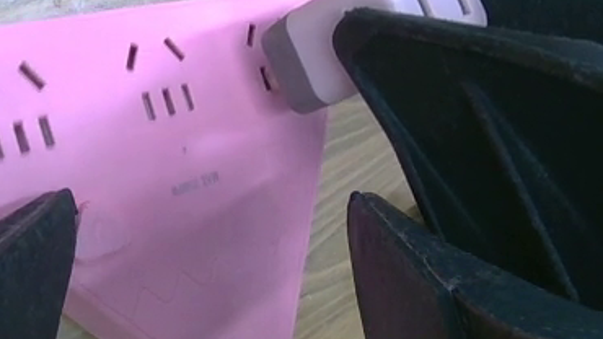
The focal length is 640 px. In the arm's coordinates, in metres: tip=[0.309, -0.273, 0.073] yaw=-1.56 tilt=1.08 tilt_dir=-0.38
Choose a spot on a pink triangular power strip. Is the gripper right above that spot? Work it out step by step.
Pink triangular power strip: pixel (150, 110)
Going straight down, the gripper lands at: (161, 201)
Gap right in the picture: about -0.002 m
Gap up in the picture: about 0.024 m
Picture right, in the arm's axes = (cos(yaw), sin(yaw)) = (cos(-1.56), sin(-1.56)) = (0.011, -1.000)
Picture up, in the arm's axes = (-sin(yaw), cos(yaw)) = (1.000, 0.011)
Move = gap right * picture right + gap up * picture up = -0.002 * (0.011, -1.000) + 0.024 * (1.000, 0.011) = (0.024, 0.002) m
Target = tip + move = (0.309, -0.273) + (0.024, 0.002) = (0.333, -0.271) m
Length of the move = sqrt(0.024^2 + 0.002^2) = 0.024 m
Lined up (within 0.02 m)? 0.024 >= 0.02, so no
